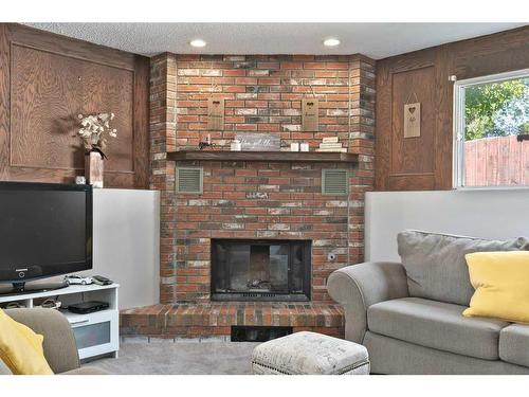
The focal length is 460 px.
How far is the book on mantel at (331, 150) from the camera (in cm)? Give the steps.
Endpoints: (317, 150), (346, 150)
Actual size: about 26.3 cm
Apparent size = 346 - 317 = 29 px
Distance = focal length * actual size / apparent size = 460 * 26.3 / 29 = 417.2 cm
